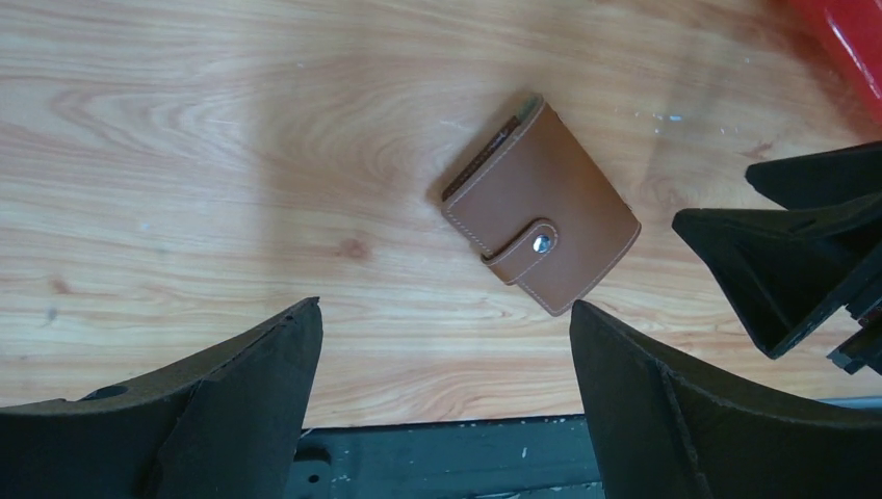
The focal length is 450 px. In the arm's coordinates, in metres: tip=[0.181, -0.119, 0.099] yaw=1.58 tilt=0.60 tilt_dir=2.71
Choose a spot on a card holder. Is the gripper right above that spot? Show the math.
Card holder: pixel (534, 205)
Spot straight below the gripper: (393, 225)
Error right in the picture ≈ 0.069 m
Error up in the picture ≈ 0.012 m
Picture right, in the arm's axes = (cos(yaw), sin(yaw)) = (cos(1.58), sin(1.58)) = (-0.009, 1.000)
Picture up, in the arm's axes = (-sin(yaw), cos(yaw)) = (-1.000, -0.009)
Move = error right * picture right + error up * picture up = 0.069 * (-0.009, 1.000) + 0.012 * (-1.000, -0.009) = (-0.013, 0.069) m
Goal = tip + move = (0.181, -0.119) + (-0.013, 0.069) = (0.168, -0.050) m
Length of the move = sqrt((-0.013)^2 + 0.069^2) = 0.070 m
Lined up (within 0.02 m)? 0.070 >= 0.02, so no
